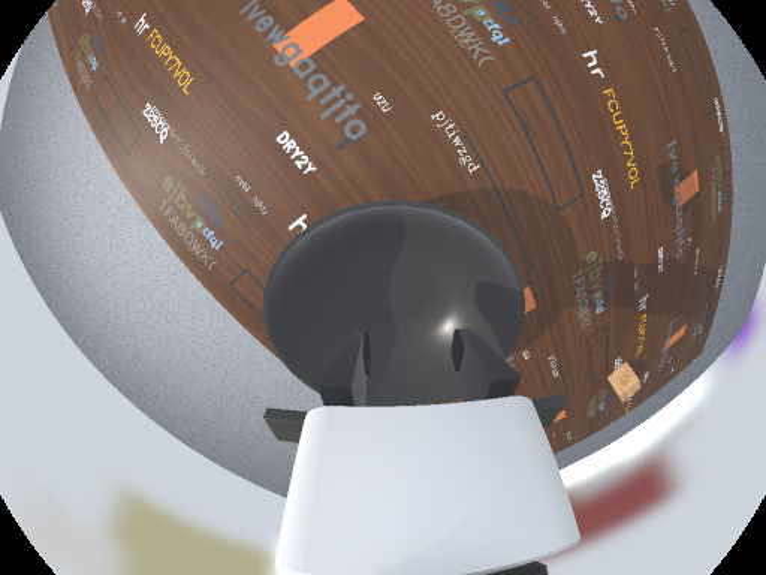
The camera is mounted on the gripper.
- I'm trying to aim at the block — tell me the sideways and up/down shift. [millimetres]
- Right by 328 mm / down by 150 mm.
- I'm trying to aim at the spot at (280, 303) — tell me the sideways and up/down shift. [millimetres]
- Left by 83 mm / up by 3 mm.
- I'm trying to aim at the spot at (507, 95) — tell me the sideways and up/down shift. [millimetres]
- Right by 68 mm / up by 141 mm.
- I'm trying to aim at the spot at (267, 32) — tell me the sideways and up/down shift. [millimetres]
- Left by 96 mm / up by 191 mm.
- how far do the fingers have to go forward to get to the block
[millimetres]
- ~55 mm.
